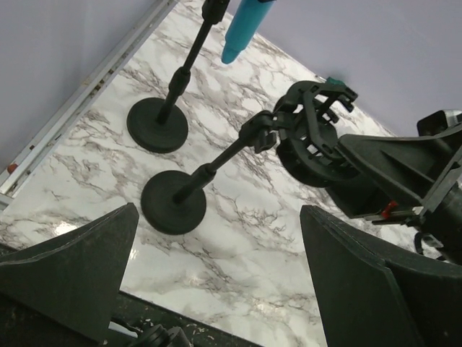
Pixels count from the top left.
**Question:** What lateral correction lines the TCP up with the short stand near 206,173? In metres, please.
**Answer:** left: 0.027

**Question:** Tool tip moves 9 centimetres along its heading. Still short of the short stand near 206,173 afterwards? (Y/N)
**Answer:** Y

